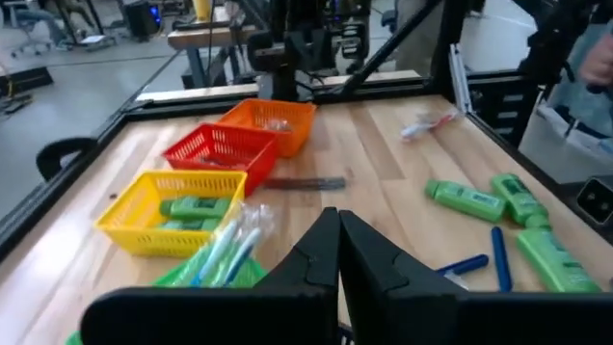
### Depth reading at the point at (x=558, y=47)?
28.0 inches

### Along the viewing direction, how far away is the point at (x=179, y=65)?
168.5 inches

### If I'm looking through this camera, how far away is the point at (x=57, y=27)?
178.9 inches

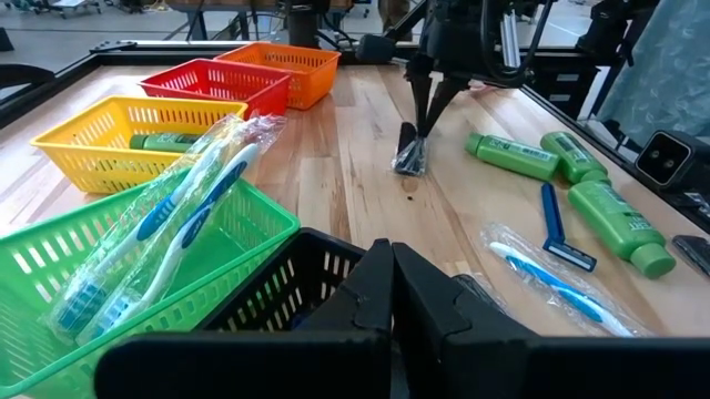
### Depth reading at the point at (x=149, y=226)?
9.6 inches

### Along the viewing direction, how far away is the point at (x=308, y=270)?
9.3 inches

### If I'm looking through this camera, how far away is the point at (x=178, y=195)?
9.8 inches

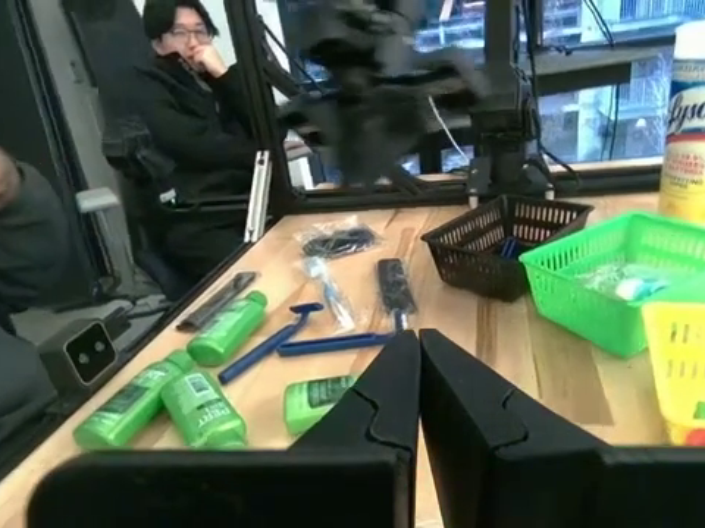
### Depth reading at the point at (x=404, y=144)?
14.6 inches

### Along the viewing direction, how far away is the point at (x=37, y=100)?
90.1 inches

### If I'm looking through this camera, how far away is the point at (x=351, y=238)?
24.9 inches

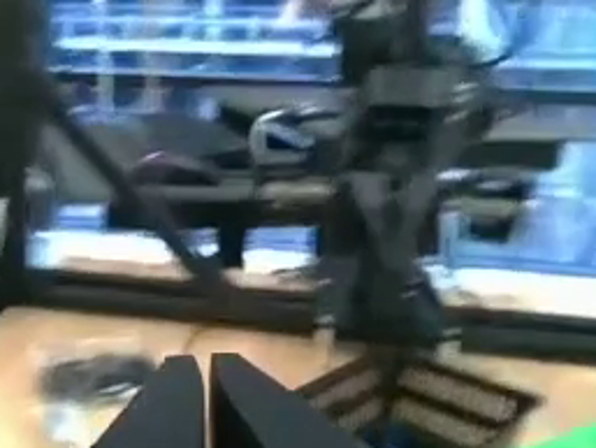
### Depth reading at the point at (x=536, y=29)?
138.1 inches

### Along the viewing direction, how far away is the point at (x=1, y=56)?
25.3 inches

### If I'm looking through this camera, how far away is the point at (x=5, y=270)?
27.1 inches

